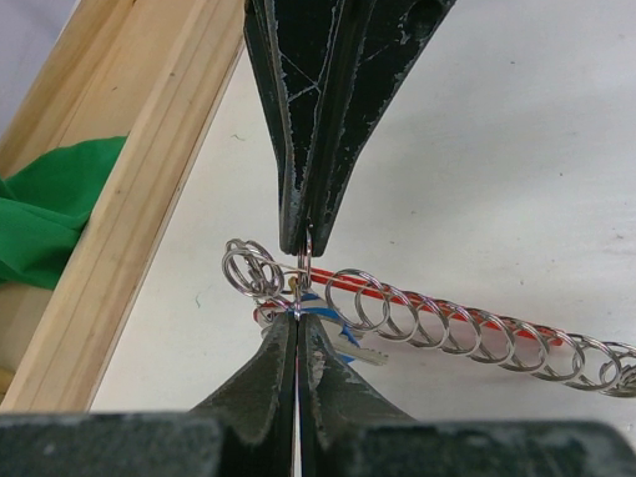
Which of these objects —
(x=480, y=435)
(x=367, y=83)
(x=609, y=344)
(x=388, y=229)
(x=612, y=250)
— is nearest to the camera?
(x=480, y=435)

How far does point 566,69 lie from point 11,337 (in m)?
0.443

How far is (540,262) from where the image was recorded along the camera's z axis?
0.746 feet

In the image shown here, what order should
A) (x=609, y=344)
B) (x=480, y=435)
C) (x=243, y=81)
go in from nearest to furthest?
(x=480, y=435) → (x=609, y=344) → (x=243, y=81)

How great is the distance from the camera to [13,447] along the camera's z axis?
0.031 meters

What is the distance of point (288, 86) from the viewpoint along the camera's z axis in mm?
114

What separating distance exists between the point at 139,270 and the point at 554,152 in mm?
278

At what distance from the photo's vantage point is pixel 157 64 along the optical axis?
1.603ft

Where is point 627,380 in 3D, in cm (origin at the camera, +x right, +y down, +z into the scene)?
(11.5, 5.3, 18.0)

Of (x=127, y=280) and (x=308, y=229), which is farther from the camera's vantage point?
(x=127, y=280)

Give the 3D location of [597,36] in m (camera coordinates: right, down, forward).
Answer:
(0.152, -0.109, 0.270)

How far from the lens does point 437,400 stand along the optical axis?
21.9cm

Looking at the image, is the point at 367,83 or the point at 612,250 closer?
the point at 367,83

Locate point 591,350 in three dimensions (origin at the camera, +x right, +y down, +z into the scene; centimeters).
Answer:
(11.2, 4.6, 19.9)

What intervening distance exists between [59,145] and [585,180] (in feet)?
1.613

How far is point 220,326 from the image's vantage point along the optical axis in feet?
0.985

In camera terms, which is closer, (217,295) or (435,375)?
(435,375)

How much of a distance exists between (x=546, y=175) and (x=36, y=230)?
29.5 centimetres

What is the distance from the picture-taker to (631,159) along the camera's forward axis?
0.756ft

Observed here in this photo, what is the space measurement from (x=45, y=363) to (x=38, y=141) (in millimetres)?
294

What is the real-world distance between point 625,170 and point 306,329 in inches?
7.38

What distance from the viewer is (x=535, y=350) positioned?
20.8 centimetres

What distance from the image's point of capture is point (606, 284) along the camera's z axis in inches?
8.27
